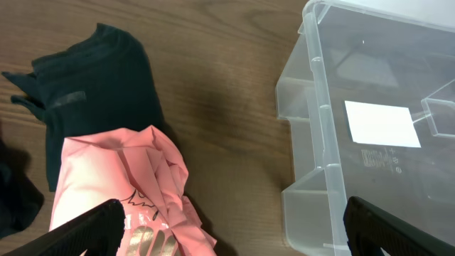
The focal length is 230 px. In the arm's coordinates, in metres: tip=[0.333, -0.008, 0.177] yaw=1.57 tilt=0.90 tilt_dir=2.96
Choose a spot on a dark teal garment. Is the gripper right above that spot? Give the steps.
Dark teal garment: pixel (89, 88)
Spot straight below the gripper: (195, 222)
Error right in the image ~ -0.131 m
Error up in the image ~ 0.142 m
Image right, in the arm's axes = (cos(yaw), sin(yaw)) = (cos(1.57), sin(1.57)) = (0.001, 1.000)
Image up, in the arm's axes = (-sin(yaw), cos(yaw)) = (-1.000, 0.001)
Move = error right * image right + error up * image up = -0.131 * (0.001, 1.000) + 0.142 * (-1.000, 0.001) = (-0.142, -0.131) m
Target = tip + move = (0.333, -0.008) + (-0.142, -0.131) = (0.191, -0.139) m
Distance to move = sqrt((-0.142)**2 + (-0.131)**2) = 0.193 m
Lined up (within 0.02 m)? 0.193 >= 0.02, so no
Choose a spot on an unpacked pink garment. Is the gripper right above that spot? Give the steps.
Unpacked pink garment: pixel (124, 164)
Spot straight below the gripper: (195, 222)
Error right in the image ~ -0.071 m
Error up in the image ~ 0.048 m
Image right, in the arm's axes = (cos(yaw), sin(yaw)) = (cos(1.57), sin(1.57)) = (0.001, 1.000)
Image up, in the arm's axes = (-sin(yaw), cos(yaw)) = (-1.000, 0.001)
Move = error right * image right + error up * image up = -0.071 * (0.001, 1.000) + 0.048 * (-1.000, 0.001) = (-0.048, -0.071) m
Target = tip + move = (0.333, -0.008) + (-0.048, -0.071) = (0.285, -0.079) m
Distance to move = sqrt((-0.048)**2 + (-0.071)**2) = 0.086 m
Lined up (within 0.02 m)? 0.086 >= 0.02, so no
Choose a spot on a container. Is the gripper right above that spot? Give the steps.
Container: pixel (372, 57)
Spot straight below the gripper: (195, 222)
Error right in the image ~ 0.224 m
Error up in the image ~ 0.212 m
Image right, in the arm's axes = (cos(yaw), sin(yaw)) = (cos(1.57), sin(1.57)) = (0.001, 1.000)
Image up, in the arm's axes = (-sin(yaw), cos(yaw)) = (-1.000, 0.001)
Move = error right * image right + error up * image up = 0.224 * (0.001, 1.000) + 0.212 * (-1.000, 0.001) = (-0.212, 0.224) m
Target = tip + move = (0.333, -0.008) + (-0.212, 0.224) = (0.121, 0.216) m
Distance to move = sqrt((-0.212)**2 + 0.224**2) = 0.308 m
Lined up (within 0.02 m)? 0.308 >= 0.02, so no
